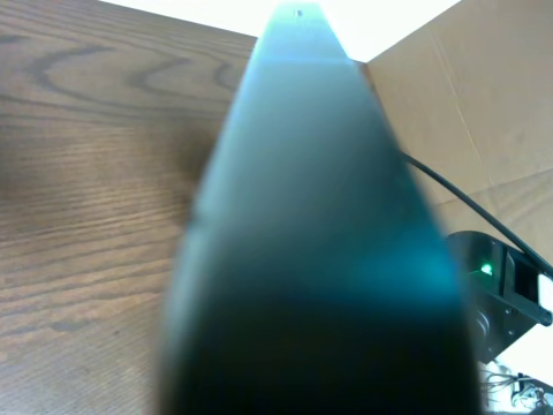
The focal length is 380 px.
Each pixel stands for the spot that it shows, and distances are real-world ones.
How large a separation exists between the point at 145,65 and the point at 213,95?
0.101 m

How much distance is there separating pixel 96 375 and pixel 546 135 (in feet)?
2.865

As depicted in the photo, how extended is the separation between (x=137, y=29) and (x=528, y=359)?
529mm

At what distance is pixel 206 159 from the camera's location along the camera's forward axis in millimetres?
489

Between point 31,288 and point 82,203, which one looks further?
point 82,203

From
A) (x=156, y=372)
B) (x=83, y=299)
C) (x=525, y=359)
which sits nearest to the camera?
(x=525, y=359)

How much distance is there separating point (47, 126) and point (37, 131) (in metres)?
0.012

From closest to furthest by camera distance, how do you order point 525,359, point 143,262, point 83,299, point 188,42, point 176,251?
point 525,359 → point 83,299 → point 143,262 → point 176,251 → point 188,42

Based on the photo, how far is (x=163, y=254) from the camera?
1.332ft

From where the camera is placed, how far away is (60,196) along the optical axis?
1.151ft

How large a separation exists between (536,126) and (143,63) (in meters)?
0.758

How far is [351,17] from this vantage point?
0.721 metres

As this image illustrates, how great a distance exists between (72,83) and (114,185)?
11.5 cm

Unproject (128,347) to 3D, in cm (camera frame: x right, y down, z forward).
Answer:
(-13.8, 13.1, 35.2)

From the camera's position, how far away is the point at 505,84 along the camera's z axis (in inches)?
30.53

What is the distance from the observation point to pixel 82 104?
393mm

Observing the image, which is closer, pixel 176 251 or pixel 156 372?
pixel 156 372

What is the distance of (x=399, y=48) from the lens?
2.971ft

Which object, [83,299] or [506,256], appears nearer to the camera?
[506,256]

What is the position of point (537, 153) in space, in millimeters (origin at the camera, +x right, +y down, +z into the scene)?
(544, -112, 762)

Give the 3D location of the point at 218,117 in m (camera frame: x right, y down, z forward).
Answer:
(-0.081, -0.127, 0.528)

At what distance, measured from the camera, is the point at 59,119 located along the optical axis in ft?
1.218

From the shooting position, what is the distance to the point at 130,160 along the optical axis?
0.413 m
